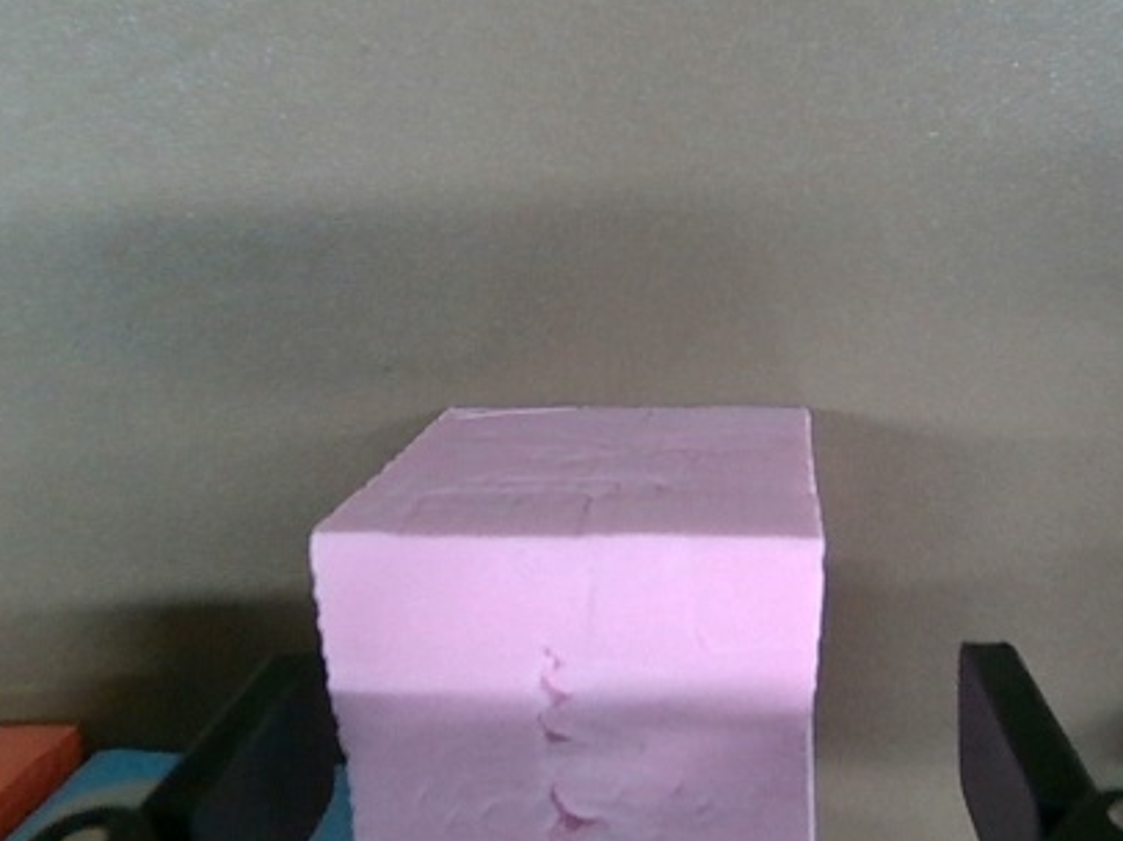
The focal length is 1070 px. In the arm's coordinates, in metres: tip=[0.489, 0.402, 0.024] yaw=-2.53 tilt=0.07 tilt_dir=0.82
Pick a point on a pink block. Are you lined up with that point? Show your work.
Pink block: pixel (572, 674)
Where the gripper would land: (645, 665)
Offset right in the picture ≈ -0.005 m
Offset up in the picture ≈ 0.014 m
Picture right, in the arm's axes = (cos(yaw), sin(yaw)) = (cos(-2.53), sin(-2.53)) = (-0.819, -0.574)
Picture up, in the arm's axes = (-sin(yaw), cos(yaw)) = (0.574, -0.819)
Move = offset right × picture right + offset up × picture up = -0.005 × (-0.819, -0.574) + 0.014 × (0.574, -0.819) = (0.012, -0.009) m
Target = tip + move = (0.489, 0.402) + (0.012, -0.009) = (0.501, 0.393) m
Distance to move = √(0.012² + (-0.009)²) = 0.015 m
Lined up (within 0.02 m)? 0.015 < 0.02, so yes
